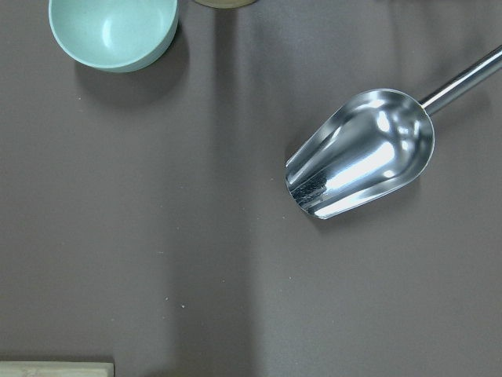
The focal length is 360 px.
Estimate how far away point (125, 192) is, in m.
0.40
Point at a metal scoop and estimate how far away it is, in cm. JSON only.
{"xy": [373, 145], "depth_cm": 36.3}
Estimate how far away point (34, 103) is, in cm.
42.0
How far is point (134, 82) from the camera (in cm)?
41.1
